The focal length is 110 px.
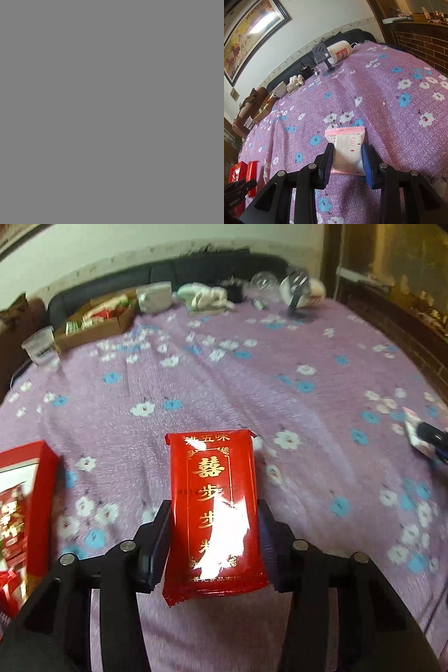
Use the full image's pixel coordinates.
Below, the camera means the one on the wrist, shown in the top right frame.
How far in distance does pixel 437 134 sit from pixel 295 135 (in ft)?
0.823

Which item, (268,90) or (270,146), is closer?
(270,146)

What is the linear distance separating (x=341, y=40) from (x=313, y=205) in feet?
5.159

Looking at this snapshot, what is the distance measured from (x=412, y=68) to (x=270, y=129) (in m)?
0.450

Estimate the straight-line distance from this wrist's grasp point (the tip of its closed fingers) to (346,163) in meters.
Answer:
0.028

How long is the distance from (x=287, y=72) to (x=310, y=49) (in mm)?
500

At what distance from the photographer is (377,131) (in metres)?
0.122

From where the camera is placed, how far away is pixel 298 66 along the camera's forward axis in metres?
1.373

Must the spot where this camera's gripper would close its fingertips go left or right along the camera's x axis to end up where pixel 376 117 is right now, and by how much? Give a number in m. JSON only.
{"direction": "right", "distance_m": 0.041}

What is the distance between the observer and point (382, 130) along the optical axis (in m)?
0.120

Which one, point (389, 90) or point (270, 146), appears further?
point (270, 146)

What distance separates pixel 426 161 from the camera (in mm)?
67

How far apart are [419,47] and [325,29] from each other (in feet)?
4.298

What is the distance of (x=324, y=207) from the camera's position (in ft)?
0.290

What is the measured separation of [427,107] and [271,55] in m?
2.024

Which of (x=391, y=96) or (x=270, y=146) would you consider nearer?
(x=391, y=96)

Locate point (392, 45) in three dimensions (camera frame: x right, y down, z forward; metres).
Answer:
(0.615, -0.782, 0.914)

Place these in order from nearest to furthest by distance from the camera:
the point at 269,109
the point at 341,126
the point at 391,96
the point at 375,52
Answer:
the point at 391,96 → the point at 341,126 → the point at 375,52 → the point at 269,109

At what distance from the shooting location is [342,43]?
405 millimetres

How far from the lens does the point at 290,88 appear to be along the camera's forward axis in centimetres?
47.4

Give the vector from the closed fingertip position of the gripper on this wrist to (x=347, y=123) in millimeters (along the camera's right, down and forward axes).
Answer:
(4, -26, 43)

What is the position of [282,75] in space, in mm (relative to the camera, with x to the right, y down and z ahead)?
(-857, -580, 1459)

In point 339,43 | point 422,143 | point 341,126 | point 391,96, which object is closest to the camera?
point 422,143

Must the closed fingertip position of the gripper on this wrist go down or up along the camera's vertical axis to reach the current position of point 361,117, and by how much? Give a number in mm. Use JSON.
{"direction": "up", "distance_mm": 36}

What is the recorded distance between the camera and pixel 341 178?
0.110 meters

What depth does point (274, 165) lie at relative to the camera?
18.9cm

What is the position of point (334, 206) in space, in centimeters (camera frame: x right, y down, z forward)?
(-0.6, 10.7, 8.6)
